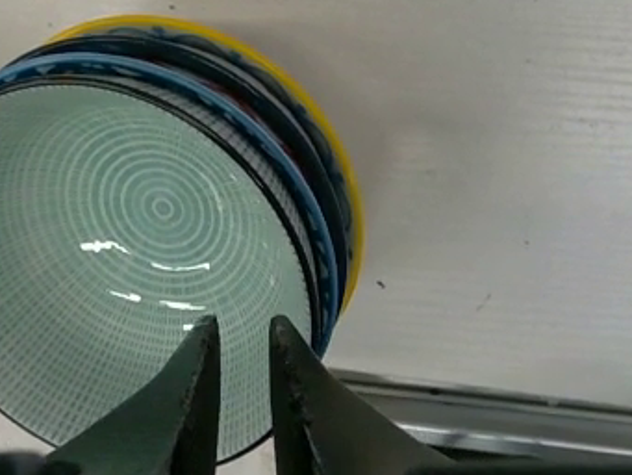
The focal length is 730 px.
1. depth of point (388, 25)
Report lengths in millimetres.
233 millimetres
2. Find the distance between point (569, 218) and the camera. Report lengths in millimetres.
249 millimetres
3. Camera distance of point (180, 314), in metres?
0.235 metres
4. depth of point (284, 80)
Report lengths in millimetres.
189 millimetres
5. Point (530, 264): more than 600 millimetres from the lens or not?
No
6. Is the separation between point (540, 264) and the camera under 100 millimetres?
No
